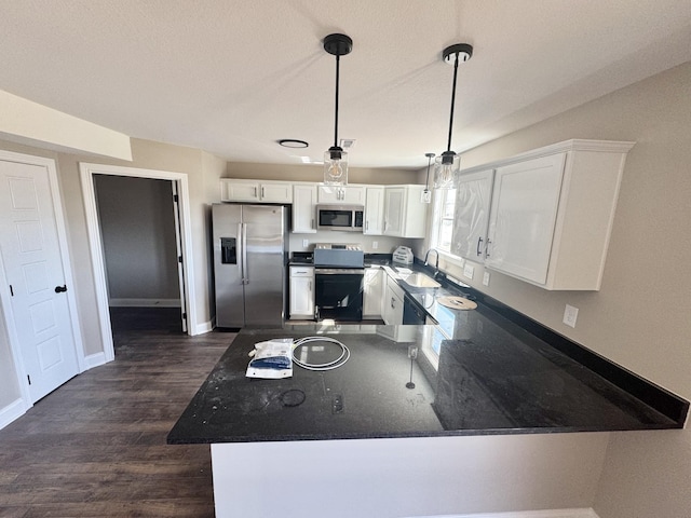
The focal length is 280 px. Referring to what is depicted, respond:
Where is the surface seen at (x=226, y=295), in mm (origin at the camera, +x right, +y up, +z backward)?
(-1600, -485, -3746)

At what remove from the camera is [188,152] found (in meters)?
3.26

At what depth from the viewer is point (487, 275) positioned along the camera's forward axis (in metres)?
2.43

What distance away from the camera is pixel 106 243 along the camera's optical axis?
14.6ft

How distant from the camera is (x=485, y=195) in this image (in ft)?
6.40

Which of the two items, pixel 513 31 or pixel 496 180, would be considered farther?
pixel 496 180

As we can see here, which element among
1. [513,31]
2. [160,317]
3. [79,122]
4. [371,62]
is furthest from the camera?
[160,317]

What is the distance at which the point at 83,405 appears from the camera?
2340mm

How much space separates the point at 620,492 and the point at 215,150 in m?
4.32

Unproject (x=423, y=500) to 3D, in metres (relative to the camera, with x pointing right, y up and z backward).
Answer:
(0.39, -1.21, -1.40)

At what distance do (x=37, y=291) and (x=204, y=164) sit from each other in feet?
6.59

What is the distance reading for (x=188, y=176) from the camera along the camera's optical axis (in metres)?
3.30

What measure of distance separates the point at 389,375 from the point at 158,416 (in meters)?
2.03

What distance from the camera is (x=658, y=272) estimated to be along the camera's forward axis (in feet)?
3.99

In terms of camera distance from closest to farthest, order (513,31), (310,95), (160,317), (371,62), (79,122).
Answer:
1. (513,31)
2. (371,62)
3. (310,95)
4. (79,122)
5. (160,317)

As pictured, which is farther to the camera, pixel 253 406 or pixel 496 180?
pixel 496 180

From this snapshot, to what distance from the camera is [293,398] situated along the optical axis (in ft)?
3.91

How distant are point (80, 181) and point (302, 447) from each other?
3.17 meters

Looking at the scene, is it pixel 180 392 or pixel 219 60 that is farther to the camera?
pixel 180 392

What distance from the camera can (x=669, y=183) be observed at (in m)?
1.18

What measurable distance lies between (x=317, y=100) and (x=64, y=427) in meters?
2.99

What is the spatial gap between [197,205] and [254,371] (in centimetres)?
277

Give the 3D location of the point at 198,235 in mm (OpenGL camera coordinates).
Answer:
(-1843, 290, -3492)
